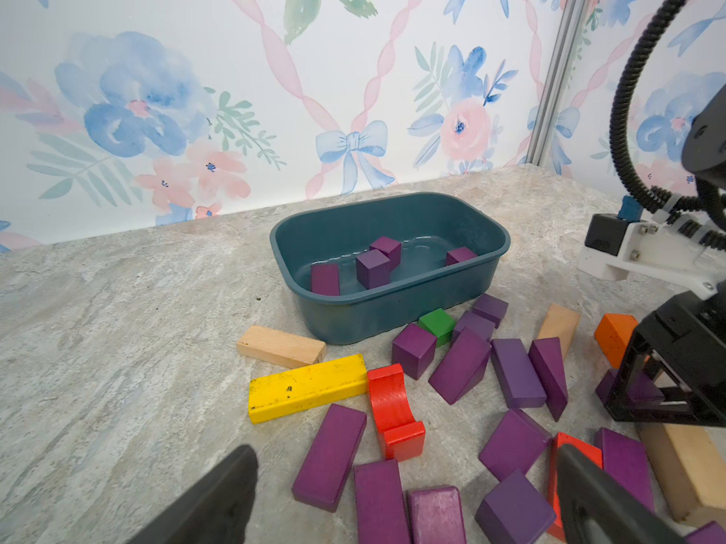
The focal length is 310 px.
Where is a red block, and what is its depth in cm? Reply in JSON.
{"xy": [400, 431], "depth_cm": 20.6}
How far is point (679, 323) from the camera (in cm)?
17.6
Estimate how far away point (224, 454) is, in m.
0.21
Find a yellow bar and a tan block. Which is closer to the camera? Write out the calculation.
Yellow bar: pixel (314, 385), depth ≈ 24.3 cm
Tan block: pixel (277, 347), depth ≈ 27.0 cm
Depths: 24.3 < 27.0
Closer: yellow bar
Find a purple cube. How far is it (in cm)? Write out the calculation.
Location: (519, 439)
Edges: (493, 473), (533, 420)
Size in the image = √((533 − 493)² + (473 − 420)²) = 66 px
Actual size ≈ 4.4 cm
Distance from the camera = focal length × actual size / size in the image = 310 × 4.4 / 66 = 20.7 cm
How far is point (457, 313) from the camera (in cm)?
33.8
